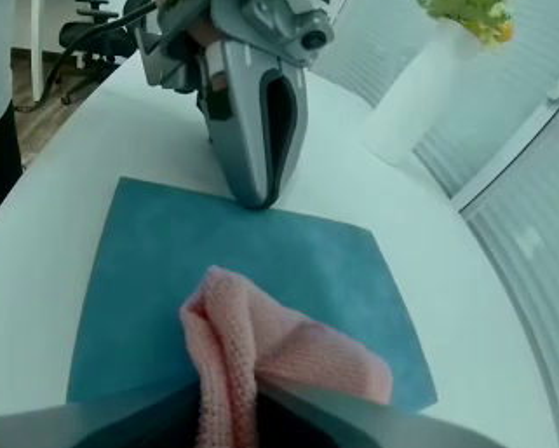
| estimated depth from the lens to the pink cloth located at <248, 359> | 90 mm |
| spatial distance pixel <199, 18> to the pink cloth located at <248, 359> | 180 mm |
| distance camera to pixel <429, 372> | 160 mm |
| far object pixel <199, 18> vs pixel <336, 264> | pixel <336, 264> |
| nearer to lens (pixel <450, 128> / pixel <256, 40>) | pixel <256, 40> |
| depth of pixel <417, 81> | 365 mm |
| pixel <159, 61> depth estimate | 174 mm |
